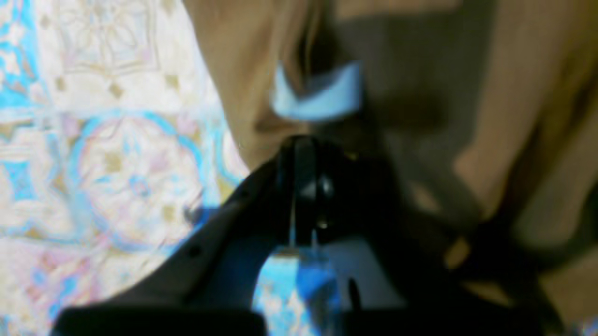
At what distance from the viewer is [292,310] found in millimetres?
166

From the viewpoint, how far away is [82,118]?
5.55 inches

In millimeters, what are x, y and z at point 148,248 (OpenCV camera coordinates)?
(-100, 51, 164)

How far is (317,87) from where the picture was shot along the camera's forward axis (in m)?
0.114

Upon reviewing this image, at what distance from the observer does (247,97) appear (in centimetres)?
11.8

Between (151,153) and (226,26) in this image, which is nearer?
(226,26)

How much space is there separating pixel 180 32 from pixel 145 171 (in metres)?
0.078

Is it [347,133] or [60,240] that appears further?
[60,240]

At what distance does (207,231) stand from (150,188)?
104 millimetres

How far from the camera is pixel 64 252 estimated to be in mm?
172

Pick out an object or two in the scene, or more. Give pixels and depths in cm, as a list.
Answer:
- pale label (319,93): 11.4 cm

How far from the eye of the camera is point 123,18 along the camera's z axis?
4.80 inches

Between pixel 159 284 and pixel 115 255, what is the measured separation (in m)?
0.153

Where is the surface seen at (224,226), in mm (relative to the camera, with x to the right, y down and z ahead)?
(-22, 16, 70)

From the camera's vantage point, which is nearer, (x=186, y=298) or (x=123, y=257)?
(x=186, y=298)

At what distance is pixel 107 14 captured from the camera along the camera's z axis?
12.2 centimetres

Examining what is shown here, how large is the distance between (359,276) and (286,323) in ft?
0.415

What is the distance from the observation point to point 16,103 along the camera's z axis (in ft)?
0.468
